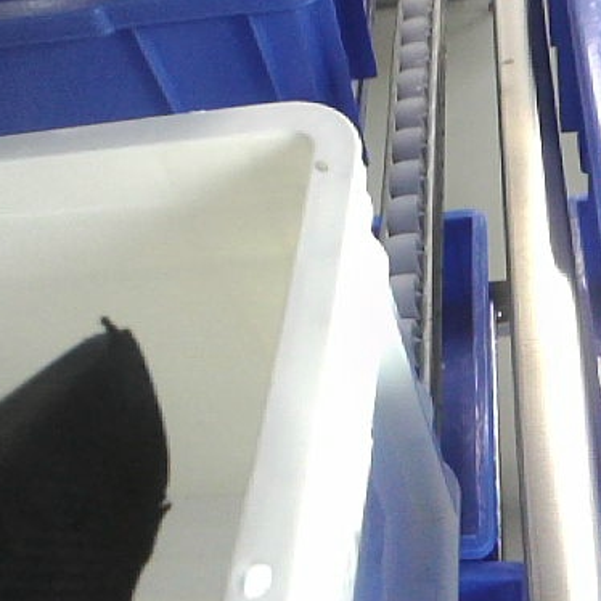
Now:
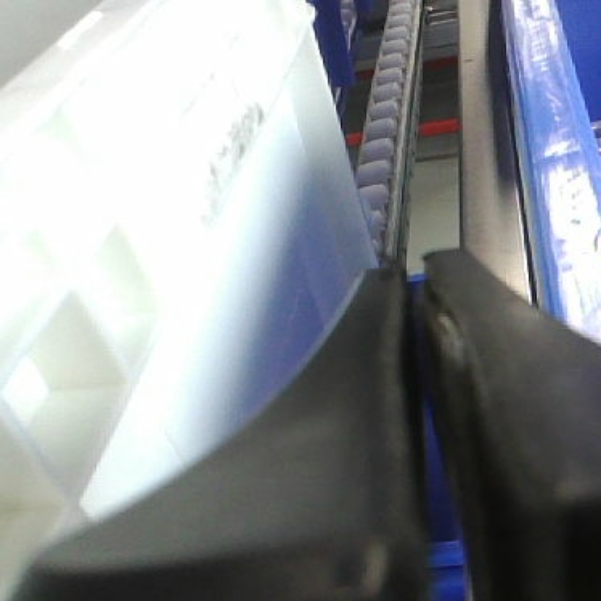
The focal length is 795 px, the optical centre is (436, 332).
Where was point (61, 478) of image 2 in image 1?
out of view
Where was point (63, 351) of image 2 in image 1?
out of view
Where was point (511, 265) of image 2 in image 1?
[584, 467]
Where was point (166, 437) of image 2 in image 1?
out of view
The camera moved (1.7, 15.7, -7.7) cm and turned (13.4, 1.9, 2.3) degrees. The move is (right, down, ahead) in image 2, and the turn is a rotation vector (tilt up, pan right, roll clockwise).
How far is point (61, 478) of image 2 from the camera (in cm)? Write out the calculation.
Same point in image 1: out of view, so can't triangulate
Depth: about 15.5 cm
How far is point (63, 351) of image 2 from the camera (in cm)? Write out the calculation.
Same point in image 1: out of view, so can't triangulate
Depth: about 16.7 cm
